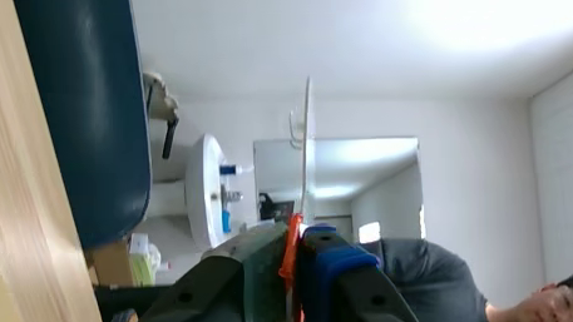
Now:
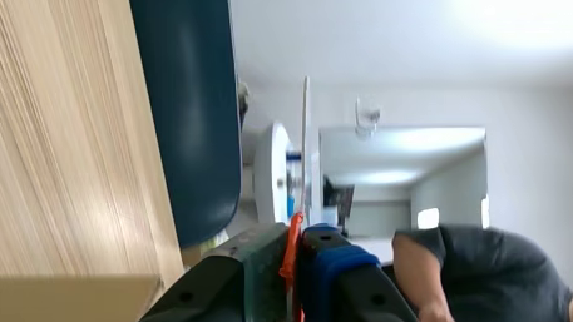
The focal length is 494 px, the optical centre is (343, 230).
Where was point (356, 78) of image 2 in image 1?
[289, 90]
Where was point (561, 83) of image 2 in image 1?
[486, 93]
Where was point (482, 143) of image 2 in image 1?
[415, 154]
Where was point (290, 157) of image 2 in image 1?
[224, 170]
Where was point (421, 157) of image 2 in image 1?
[359, 169]
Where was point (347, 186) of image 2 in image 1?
[287, 201]
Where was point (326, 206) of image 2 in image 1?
[263, 219]
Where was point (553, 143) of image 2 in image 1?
[482, 151]
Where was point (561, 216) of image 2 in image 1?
[492, 221]
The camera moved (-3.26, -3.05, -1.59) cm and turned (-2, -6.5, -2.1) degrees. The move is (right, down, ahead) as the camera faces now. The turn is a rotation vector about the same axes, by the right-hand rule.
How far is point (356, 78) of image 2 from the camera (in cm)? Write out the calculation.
Match in image 1: (289, 90)
Lens distortion: small
Corrected for the turn = (289, 90) rotated by (2, 6.5, 2.1) degrees = (350, 71)
Parallax in y = 71 − 78 = -7 px, too small to triangulate
Depth by eye ≈ 264.5 cm
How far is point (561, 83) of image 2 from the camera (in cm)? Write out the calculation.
Match in image 1: (486, 93)
Lens distortion: small
Corrected for the turn = (486, 93) rotated by (2, 6.5, 2.1) degrees = (557, 75)
Parallax in y = 75 − 83 = -8 px, too small to triangulate
Depth by eye ≈ 267.7 cm
